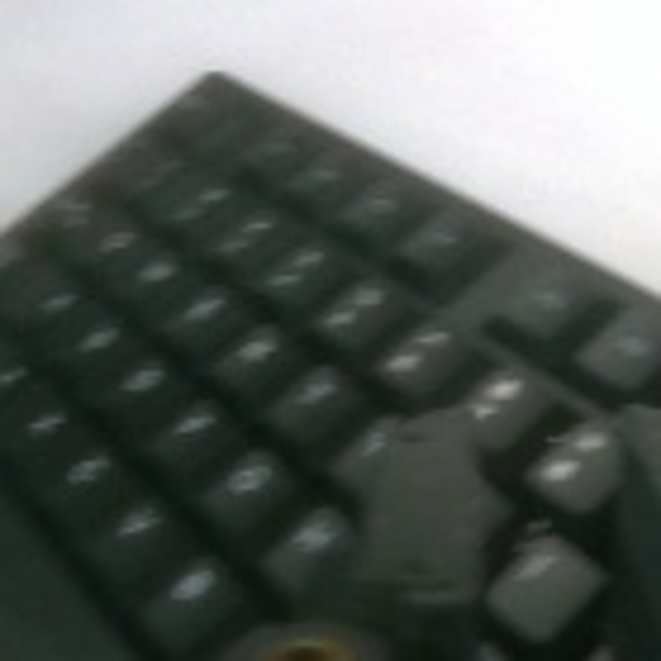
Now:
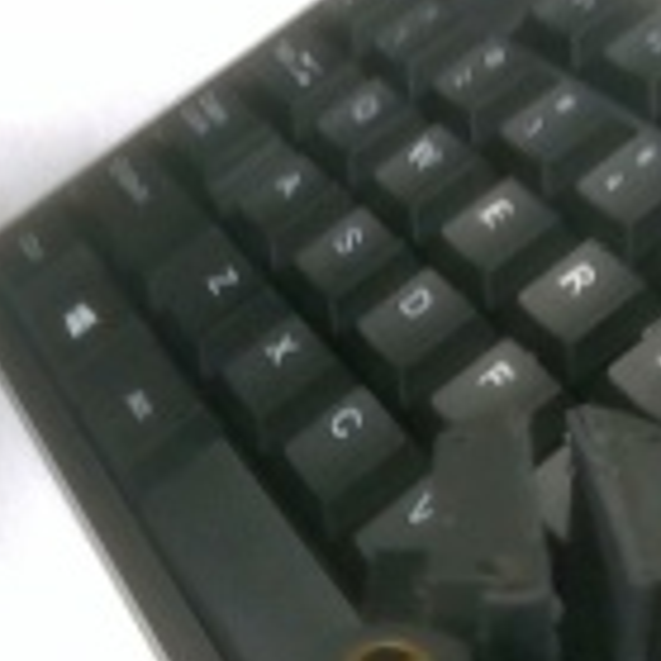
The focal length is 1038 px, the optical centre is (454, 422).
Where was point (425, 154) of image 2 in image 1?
[160, 274]
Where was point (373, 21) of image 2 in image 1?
[134, 174]
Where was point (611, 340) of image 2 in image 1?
[279, 395]
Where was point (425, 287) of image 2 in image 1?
[152, 372]
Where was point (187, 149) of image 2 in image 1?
out of view
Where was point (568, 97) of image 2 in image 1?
[262, 221]
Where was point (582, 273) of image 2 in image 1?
[260, 349]
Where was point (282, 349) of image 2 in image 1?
[50, 428]
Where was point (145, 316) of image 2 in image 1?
out of view
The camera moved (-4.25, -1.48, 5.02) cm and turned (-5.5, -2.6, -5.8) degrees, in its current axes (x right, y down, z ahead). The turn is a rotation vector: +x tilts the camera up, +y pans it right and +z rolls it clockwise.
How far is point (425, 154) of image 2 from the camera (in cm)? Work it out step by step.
Match in image 1: (160, 274)
Lens distortion: small
With the camera's turn undone = (160, 274) rotated by (5.5, 2.6, 5.8) degrees = (227, 146)
Disparity in x = 227 − 425 = -198 px
Pixels from centre = 227 − 454 = -227 px
Depth = (focal length × move right − pixels from centre × move ahead) ÷ disparity = (1038 × (-4.25) − (-227) × 5.02) ÷ (-198) = (-4411.5 − (-1139.54)) ÷ (-198) = -3271.96 ÷ (-198) = 16.5 cm
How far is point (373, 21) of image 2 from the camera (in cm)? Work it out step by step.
Match in image 1: (134, 174)
Lens distortion: small
With the camera's turn undone = (134, 174) rotated by (5.5, 2.6, 5.8) degrees = (208, 40)
Disparity in x = 208 − 373 = -165 px
Pixels from centre = 208 − 454 = -246 px
Depth = (focal length × move right − pixels from centre × move ahead) ÷ disparity = (1038 × (-4.25) − (-246) × 5.02) ÷ (-165) = (-4411.5 − (-1234.92)) ÷ (-165) = -3176.58 ÷ (-165) = 19.3 cm
